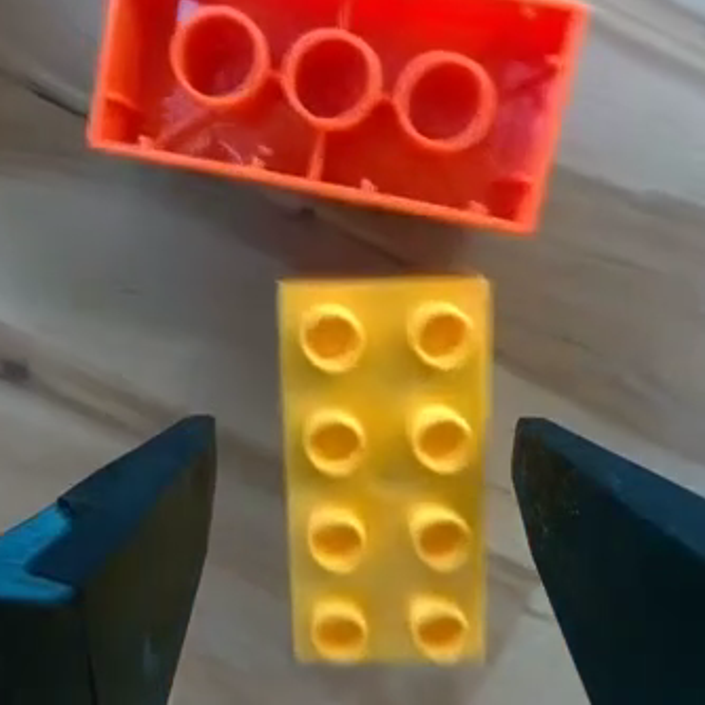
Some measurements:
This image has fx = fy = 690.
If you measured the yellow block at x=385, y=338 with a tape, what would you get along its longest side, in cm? 6.2 centimeters
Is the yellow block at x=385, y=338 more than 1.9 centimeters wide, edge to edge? Yes
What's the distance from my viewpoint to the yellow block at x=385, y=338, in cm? 10.2 centimeters
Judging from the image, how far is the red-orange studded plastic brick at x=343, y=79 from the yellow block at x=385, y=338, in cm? 3.8 centimeters
